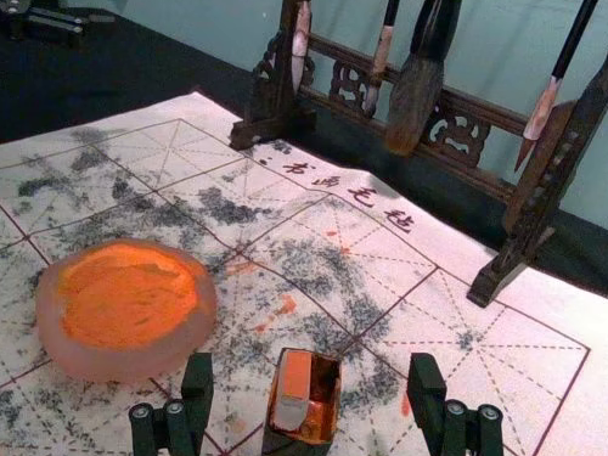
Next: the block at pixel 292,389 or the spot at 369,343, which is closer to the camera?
Going with the block at pixel 292,389.
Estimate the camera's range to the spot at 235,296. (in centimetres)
The camera is 28.7 cm from the spot at 235,296.
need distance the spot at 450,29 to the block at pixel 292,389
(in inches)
Straight line: 9.5 in.
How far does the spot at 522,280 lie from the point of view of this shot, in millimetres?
333 mm or so.
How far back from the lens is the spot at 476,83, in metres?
0.437 m, roughly.
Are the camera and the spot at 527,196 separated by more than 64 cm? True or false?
False
